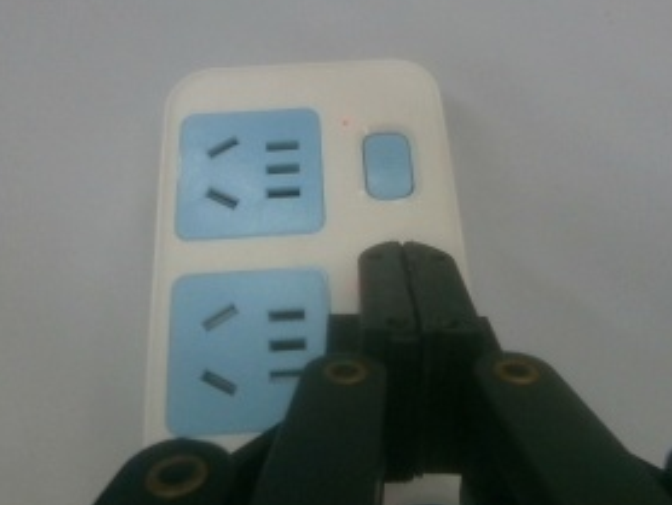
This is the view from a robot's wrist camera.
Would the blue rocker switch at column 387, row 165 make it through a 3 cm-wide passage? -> yes
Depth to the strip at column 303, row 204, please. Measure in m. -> 0.123 m from the camera.
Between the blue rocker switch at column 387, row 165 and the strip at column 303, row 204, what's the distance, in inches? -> Best guess: 0.9 in.
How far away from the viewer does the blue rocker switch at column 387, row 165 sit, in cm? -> I'd say 12.7 cm.
